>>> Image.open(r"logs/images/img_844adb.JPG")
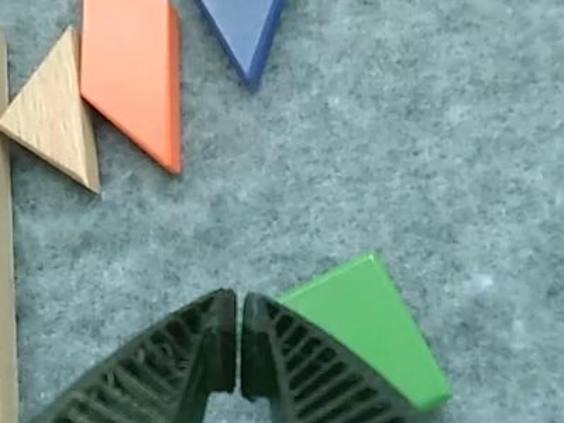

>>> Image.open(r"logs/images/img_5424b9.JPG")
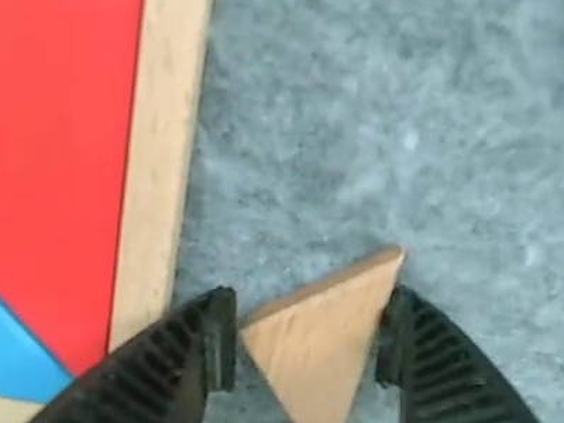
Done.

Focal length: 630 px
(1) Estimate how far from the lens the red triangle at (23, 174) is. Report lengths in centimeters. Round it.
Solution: 11
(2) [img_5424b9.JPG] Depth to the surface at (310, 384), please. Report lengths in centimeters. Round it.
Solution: 12
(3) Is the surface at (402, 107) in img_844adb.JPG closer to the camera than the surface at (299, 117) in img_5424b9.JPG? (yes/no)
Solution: no
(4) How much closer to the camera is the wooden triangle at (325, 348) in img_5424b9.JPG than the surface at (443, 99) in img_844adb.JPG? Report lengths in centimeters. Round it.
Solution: 4
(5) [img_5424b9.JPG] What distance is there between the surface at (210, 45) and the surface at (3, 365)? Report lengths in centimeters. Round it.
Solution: 7
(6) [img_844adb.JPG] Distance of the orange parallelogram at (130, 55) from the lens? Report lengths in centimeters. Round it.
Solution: 17
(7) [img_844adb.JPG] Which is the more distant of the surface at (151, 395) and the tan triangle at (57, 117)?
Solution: tan triangle at (57, 117)
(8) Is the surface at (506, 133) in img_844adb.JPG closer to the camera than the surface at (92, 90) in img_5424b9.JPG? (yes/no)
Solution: no
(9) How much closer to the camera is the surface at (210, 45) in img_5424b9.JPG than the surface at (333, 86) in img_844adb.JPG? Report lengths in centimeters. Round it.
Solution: 6
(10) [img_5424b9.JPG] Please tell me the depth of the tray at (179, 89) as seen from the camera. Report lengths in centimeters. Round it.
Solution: 10
